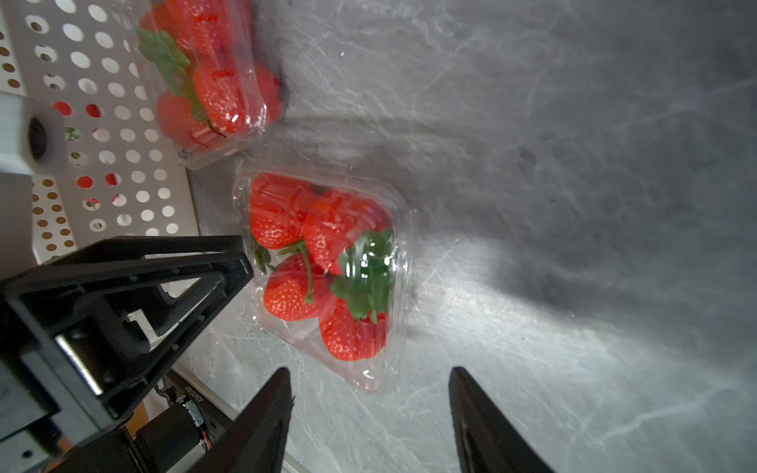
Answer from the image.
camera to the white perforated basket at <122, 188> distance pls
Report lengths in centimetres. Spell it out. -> Twenty-one centimetres
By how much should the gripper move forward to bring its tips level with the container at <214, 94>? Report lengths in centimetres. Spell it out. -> Eight centimetres
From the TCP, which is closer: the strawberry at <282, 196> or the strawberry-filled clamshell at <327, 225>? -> The strawberry-filled clamshell
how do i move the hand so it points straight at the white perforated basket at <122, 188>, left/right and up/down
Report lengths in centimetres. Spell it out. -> Twenty centimetres to the left, two centimetres up
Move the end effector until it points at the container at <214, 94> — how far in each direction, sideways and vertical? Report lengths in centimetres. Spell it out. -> Eight centimetres to the left, nine centimetres up
